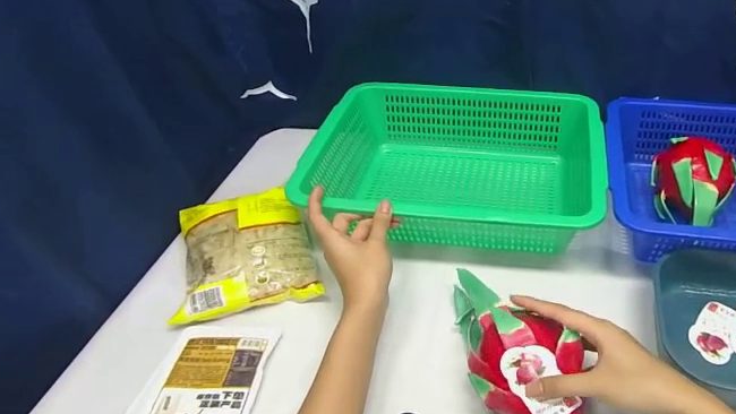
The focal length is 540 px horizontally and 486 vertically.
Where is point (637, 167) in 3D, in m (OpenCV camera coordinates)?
(0.369, -0.055, 0.693)

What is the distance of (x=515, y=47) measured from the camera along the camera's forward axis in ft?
2.151

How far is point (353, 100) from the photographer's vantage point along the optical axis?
73.9 cm

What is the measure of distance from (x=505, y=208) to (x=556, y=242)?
10.6 centimetres

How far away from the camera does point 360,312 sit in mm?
509

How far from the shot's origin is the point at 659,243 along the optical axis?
1.773 ft

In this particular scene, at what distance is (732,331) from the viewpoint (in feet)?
1.647

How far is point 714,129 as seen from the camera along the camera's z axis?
65.3 centimetres

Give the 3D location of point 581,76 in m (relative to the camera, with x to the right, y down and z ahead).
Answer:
(0.282, -0.192, 0.667)

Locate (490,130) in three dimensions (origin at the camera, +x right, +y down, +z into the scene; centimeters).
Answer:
(17.1, -11.7, 74.3)

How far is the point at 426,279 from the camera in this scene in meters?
0.626

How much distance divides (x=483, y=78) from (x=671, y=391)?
19.21 inches

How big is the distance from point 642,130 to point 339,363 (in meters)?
0.505

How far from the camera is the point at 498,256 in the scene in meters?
0.633

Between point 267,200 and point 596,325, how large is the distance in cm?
41.5

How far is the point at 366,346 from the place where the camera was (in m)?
0.503

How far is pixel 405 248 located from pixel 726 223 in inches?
15.73
